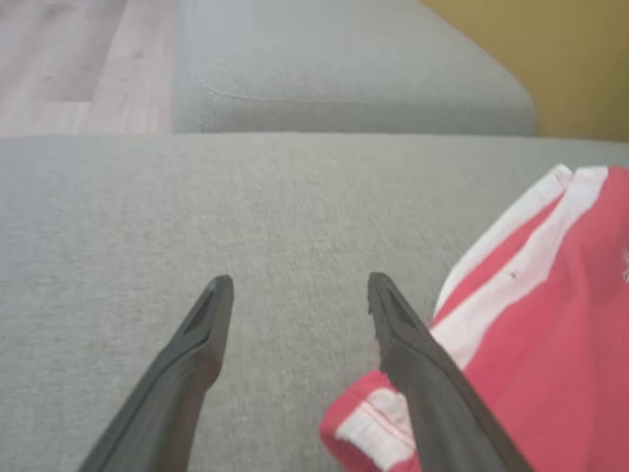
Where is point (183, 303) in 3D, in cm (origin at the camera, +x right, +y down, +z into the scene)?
(-6.7, 3.5, 17.1)

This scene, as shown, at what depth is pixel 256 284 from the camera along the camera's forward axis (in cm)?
18.5

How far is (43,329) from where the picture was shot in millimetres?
153

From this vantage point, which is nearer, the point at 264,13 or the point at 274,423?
the point at 274,423

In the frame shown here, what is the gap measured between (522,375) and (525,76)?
680 millimetres

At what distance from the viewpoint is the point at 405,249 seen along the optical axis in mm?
219

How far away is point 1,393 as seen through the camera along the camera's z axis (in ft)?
0.43

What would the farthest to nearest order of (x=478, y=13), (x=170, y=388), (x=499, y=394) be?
(x=478, y=13)
(x=499, y=394)
(x=170, y=388)

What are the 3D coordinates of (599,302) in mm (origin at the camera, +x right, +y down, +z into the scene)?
(148, 35, 180)

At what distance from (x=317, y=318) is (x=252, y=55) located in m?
0.41

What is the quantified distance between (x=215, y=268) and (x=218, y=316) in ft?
0.35

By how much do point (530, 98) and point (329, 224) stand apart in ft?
1.78

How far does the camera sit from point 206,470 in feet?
0.41

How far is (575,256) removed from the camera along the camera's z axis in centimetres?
17.6

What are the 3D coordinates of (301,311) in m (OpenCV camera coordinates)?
(-0.007, 0.039, 0.178)

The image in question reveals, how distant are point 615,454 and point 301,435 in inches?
4.77

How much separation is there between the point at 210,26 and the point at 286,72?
176 millimetres

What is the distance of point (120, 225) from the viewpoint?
204 millimetres

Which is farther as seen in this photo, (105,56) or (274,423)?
(105,56)

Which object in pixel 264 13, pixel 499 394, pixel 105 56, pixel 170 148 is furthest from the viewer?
pixel 105 56

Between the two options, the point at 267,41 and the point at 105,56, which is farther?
the point at 105,56

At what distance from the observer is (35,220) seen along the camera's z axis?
0.20 metres

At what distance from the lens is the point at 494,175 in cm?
30.2
